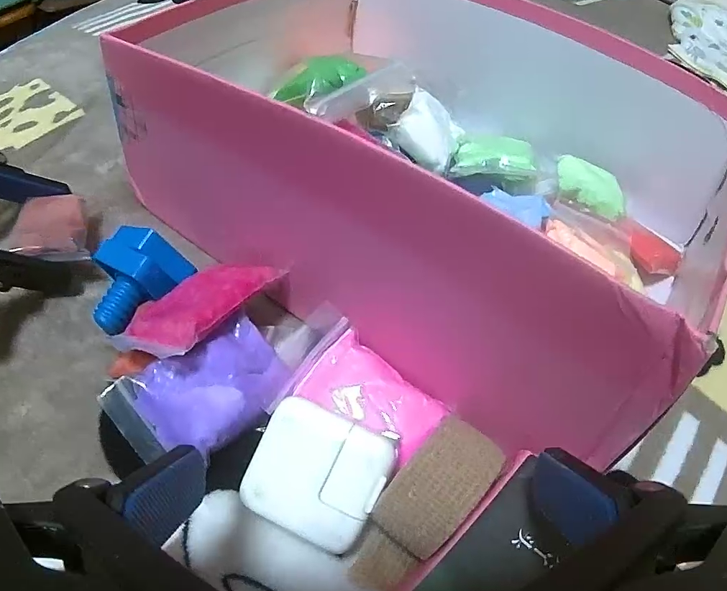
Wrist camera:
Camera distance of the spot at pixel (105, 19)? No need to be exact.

It's roughly 50 cm from the lens.

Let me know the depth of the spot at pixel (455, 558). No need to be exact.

Depth: 15 cm.

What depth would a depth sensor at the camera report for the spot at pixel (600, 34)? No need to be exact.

26 cm from the camera.

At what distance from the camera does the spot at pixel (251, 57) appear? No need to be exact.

Close to 31 cm.

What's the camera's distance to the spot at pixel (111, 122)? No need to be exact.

Around 34 cm.

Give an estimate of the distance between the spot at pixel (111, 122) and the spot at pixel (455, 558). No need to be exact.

About 36 cm, straight-line.

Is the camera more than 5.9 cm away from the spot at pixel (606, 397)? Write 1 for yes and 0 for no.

1

